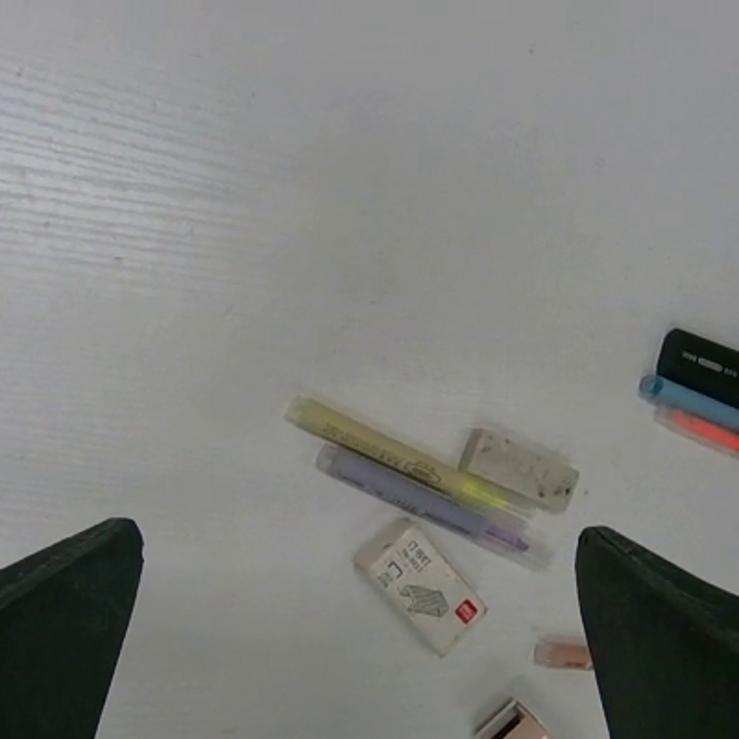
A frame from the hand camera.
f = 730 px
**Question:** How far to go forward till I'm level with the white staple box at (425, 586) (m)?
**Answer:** around 0.069 m

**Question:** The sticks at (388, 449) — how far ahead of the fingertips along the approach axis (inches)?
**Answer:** around 4.4 in

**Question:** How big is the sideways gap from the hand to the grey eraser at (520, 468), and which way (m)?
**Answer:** right 0.067 m

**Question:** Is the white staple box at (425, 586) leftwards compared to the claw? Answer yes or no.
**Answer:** no

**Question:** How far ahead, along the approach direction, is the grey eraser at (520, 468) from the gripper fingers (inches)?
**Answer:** around 4.6 in

